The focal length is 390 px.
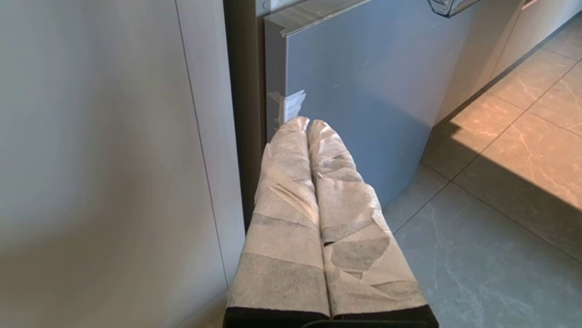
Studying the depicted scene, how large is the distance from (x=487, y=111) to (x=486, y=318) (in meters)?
0.895

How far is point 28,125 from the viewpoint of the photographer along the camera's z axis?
0.394 meters

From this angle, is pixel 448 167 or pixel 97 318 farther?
pixel 448 167

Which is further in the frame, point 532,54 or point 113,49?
point 532,54

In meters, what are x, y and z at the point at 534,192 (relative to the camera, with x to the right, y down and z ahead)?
(0.817, 0.095, 1.365)

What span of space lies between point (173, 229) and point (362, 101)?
407 millimetres

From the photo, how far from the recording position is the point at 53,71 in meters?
0.382

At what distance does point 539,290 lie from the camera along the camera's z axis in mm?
1126

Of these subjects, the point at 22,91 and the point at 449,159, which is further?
the point at 449,159

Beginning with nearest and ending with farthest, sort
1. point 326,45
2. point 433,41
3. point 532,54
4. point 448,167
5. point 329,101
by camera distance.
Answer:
point 326,45 → point 329,101 → point 433,41 → point 448,167 → point 532,54

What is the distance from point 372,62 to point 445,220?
764 mm

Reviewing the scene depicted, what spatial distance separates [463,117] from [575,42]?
3.230 ft

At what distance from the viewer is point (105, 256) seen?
587 mm

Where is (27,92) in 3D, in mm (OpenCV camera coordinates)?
(-261, -71, 374)

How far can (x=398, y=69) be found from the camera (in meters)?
0.767

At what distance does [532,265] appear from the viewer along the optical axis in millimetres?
1174

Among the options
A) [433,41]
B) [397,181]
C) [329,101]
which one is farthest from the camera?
[397,181]

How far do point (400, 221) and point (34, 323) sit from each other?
989 mm

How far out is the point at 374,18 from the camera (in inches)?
23.83

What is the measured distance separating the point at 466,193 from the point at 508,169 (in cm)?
22.2

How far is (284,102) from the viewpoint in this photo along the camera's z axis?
1.828ft

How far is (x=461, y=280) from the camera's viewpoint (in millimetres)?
1129

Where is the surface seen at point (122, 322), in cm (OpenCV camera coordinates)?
(-31.4, 29.3, 72.3)
